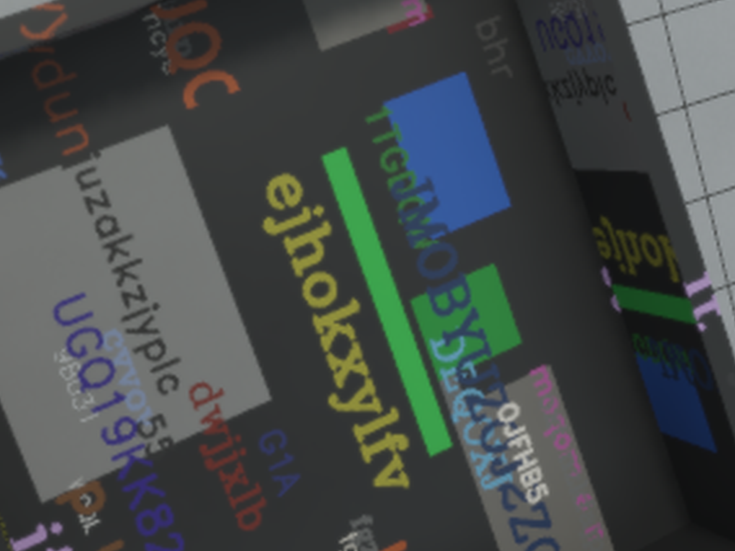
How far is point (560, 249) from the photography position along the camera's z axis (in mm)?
199

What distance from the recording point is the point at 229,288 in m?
0.184

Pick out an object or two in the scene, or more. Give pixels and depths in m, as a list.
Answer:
- tray (311, 340): 0.188 m

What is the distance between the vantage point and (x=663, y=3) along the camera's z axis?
20.4 cm

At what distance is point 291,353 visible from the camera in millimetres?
187

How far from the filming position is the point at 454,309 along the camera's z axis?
194mm

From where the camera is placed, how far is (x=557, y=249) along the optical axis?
198 mm

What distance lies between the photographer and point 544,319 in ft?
0.652
